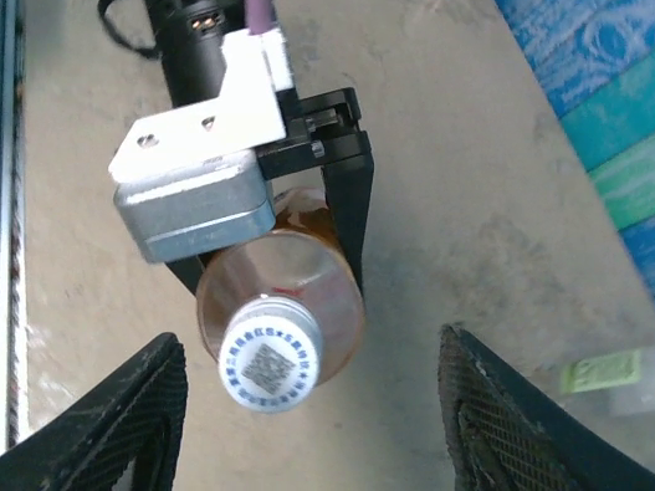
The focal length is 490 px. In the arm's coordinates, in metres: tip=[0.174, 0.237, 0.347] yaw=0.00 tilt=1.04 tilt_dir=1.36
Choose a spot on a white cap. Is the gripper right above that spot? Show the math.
White cap: pixel (269, 361)
Going straight down, the gripper lands at: (254, 390)
Offset right in the image: about 0.002 m
Offset up in the image: about 0.008 m
Image right, in the arm's axes = (cos(yaw), sin(yaw)) = (cos(0.00), sin(0.00)) = (1.000, 0.000)
Image up, in the arm's axes = (-sin(yaw), cos(yaw)) = (0.000, 1.000)
Move = offset right * image right + offset up * image up = 0.002 * (1.000, 0.000) + 0.008 * (0.000, 1.000) = (0.002, 0.008) m
New position = tip + move = (0.174, 0.237) + (0.002, 0.008) = (0.176, 0.245) m
Distance to move = sqrt(0.002^2 + 0.008^2) = 0.008 m
Lined up (within 0.02 m)? 0.008 < 0.02, so yes
